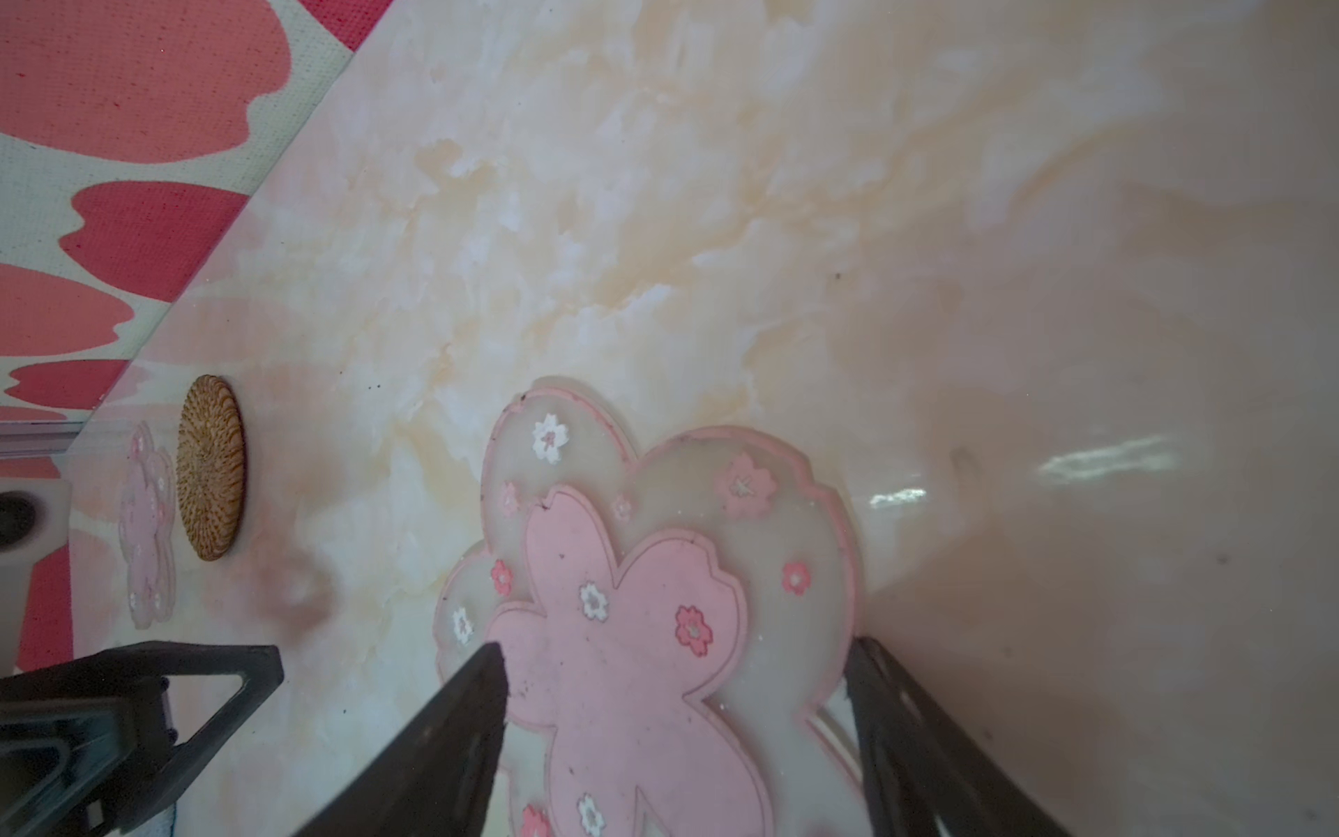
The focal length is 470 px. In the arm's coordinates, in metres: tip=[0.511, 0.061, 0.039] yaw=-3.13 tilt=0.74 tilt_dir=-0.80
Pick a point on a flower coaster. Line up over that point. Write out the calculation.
Flower coaster: pixel (651, 616)
Where the gripper would land: (721, 624)
Error right in the picture ≈ -0.020 m
Error up in the picture ≈ -0.002 m
Picture right, in the arm's axes = (cos(yaw), sin(yaw)) = (cos(-3.13), sin(-3.13)) = (-1.000, -0.012)
Picture up, in the arm's axes = (-sin(yaw), cos(yaw)) = (0.012, -1.000)
Move = error right × picture right + error up × picture up = -0.020 × (-1.000, -0.012) + (-0.002) × (0.012, -1.000) = (0.020, 0.002) m
Target = tip + move = (0.511, 0.061) + (0.020, 0.002) = (0.531, 0.063) m
Distance to move = √(0.020² + 0.002²) = 0.02010 m
Lined up before the move (within 0.02 m)? 0.02010 ≥ 0.02, so no
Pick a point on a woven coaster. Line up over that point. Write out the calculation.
Woven coaster: pixel (210, 467)
Where the gripper would land: (721, 624)
Error right in the picture ≈ -0.345 m
Error up in the picture ≈ 0.019 m
Picture right, in the arm's axes = (cos(yaw), sin(yaw)) = (cos(-3.13), sin(-3.13)) = (-1.000, -0.012)
Picture up, in the arm's axes = (-sin(yaw), cos(yaw)) = (0.012, -1.000)
Move = error right × picture right + error up × picture up = -0.345 × (-1.000, -0.012) + 0.019 × (0.012, -1.000) = (0.345, -0.015) m
Target = tip + move = (0.511, 0.061) + (0.345, -0.015) = (0.856, 0.046) m
Distance to move = √(0.345² + (-0.015)²) = 0.345 m
Lined up before the move (within 0.02 m)? 0.345 ≥ 0.02, so no
